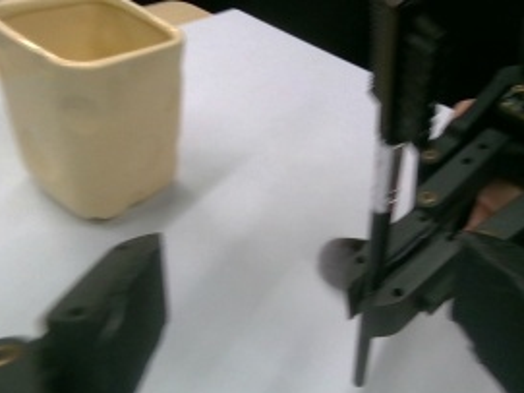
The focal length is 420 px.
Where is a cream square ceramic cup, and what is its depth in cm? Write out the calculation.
Pixel: (87, 151)
Opposite edges: (8, 109), (178, 109)
Size in pixels = 178 - 8 = 170 px
Actual size ≈ 9.3 cm
Distance from the camera = focal length · actual size / size in pixels = 420 · 9.3 / 170 = 23.0 cm
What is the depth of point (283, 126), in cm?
39.6
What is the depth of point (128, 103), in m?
0.22
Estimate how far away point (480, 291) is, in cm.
8.2
